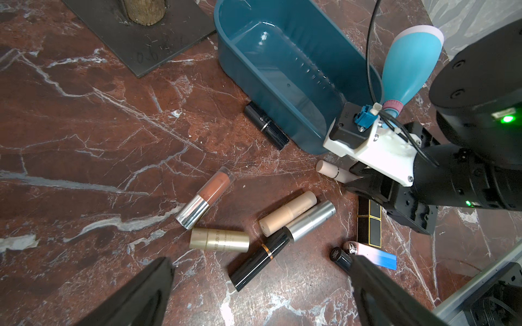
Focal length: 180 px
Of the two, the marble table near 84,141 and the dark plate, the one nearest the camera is the marble table.
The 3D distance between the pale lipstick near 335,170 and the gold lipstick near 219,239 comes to 187mm.
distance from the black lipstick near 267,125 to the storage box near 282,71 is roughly 111mm
